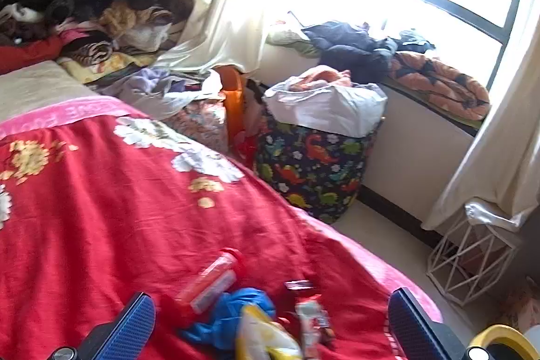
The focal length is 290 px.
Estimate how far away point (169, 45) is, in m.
1.35
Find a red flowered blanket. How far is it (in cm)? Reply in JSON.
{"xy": [25, 245], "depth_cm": 21.9}
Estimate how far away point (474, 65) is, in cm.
138.7
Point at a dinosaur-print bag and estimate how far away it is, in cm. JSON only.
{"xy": [313, 167], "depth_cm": 114.8}
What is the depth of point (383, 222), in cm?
146.9
